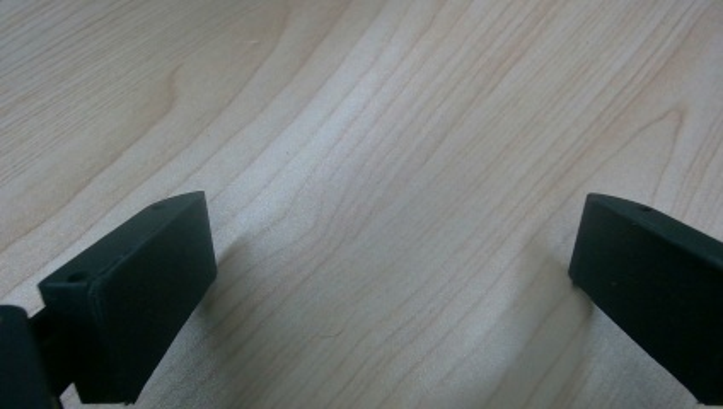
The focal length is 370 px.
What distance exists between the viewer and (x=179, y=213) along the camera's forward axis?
0.226ft

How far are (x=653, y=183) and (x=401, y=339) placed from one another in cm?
8.4

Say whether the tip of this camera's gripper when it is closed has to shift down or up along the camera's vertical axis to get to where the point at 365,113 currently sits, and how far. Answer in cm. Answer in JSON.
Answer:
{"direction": "up", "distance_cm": 3.0}

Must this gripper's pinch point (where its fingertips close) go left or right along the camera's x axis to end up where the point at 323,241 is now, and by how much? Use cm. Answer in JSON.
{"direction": "left", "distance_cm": 2.0}

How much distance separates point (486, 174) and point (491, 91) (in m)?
0.03

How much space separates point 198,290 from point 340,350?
3.4 cm

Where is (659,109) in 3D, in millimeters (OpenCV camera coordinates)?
(93, -30, 115)

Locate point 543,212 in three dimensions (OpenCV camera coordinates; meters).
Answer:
(0.049, 0.002, 0.100)

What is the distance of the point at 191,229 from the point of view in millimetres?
73

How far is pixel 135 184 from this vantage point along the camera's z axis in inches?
4.06

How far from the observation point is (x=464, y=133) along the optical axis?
11.1 centimetres

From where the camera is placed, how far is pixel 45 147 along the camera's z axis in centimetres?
10.8

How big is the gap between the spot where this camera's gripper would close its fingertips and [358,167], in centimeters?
1.7

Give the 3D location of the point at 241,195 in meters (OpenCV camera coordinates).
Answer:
(-0.033, -0.003, 0.102)

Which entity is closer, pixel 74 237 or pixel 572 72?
pixel 74 237

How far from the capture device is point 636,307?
7.1 cm

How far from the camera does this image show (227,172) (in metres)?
0.10

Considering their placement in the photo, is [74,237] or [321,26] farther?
[321,26]

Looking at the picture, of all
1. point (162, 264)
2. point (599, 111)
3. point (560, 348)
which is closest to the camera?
point (162, 264)

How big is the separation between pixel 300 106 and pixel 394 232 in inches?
1.97

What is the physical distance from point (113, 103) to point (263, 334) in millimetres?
89

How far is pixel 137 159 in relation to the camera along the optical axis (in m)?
0.11

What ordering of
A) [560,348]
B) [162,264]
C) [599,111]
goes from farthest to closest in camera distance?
[599,111] > [560,348] > [162,264]

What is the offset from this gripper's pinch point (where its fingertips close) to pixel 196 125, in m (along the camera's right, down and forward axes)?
(-0.060, -0.026, 0.000)

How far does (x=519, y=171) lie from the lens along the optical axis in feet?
0.35

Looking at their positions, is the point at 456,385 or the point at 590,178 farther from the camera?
the point at 590,178

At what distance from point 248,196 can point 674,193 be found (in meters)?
0.12
